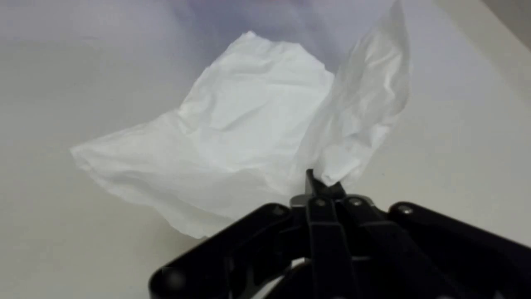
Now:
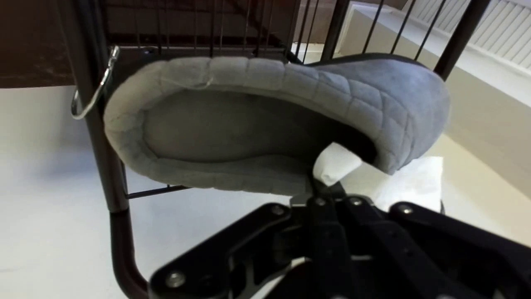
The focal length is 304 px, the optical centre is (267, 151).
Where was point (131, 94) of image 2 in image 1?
out of view
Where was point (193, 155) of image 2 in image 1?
out of view
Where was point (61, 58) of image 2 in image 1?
out of view
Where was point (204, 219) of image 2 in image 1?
[238, 19]
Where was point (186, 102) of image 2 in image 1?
out of view
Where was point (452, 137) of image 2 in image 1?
out of view
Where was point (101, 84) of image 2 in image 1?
out of view
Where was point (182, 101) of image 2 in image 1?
out of view
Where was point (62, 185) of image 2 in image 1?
out of view
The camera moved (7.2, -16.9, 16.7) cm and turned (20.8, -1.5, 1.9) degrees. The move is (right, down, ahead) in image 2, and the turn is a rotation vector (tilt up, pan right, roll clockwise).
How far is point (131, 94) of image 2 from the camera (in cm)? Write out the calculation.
Same point in image 1: out of view, so can't triangulate
Depth ≈ 14.2 cm
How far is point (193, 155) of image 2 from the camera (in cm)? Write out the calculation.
Same point in image 1: out of view, so can't triangulate
Depth ≈ 18.9 cm
